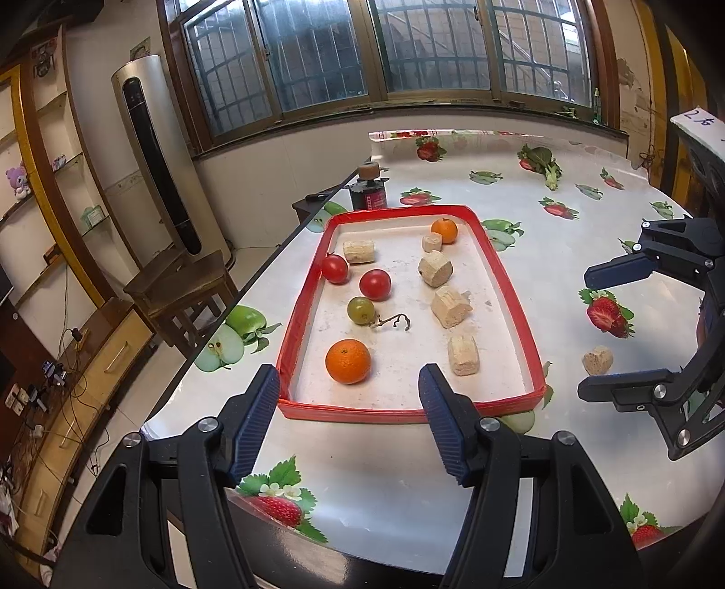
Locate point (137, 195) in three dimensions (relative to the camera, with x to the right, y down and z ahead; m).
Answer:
(-1.525, -0.738, 1.495)

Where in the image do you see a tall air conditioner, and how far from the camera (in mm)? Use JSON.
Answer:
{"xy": [154, 154], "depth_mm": 1255}

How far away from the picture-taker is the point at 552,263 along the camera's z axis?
0.284 m

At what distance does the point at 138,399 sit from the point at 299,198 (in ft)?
5.237

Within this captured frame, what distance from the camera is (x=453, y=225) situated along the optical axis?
1.105 feet

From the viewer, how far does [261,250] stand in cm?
210.4

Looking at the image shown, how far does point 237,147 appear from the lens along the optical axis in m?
1.564

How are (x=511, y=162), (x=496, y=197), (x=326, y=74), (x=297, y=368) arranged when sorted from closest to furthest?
(x=297, y=368) < (x=496, y=197) < (x=511, y=162) < (x=326, y=74)

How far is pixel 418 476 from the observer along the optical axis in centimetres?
15.6

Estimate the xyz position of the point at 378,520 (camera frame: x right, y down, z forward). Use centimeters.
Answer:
(1.9, 14.5, 13.7)

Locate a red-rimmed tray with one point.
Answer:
(517,295)

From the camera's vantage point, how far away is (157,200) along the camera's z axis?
1456 mm

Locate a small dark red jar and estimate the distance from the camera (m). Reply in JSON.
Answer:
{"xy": [369, 193], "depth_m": 0.411}

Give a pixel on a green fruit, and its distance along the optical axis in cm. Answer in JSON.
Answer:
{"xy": [361, 309], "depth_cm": 26.0}

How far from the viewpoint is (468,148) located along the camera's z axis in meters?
0.586

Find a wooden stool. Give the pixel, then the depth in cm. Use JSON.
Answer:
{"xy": [181, 290], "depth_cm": 99.4}

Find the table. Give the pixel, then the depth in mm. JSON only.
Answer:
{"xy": [390, 471], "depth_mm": 163}

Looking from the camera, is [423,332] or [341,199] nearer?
[423,332]

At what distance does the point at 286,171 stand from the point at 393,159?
3.805 feet

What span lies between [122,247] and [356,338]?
195.2cm

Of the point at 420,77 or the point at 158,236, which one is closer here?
the point at 420,77

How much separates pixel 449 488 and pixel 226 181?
210.3cm

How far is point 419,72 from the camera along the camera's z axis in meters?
1.131
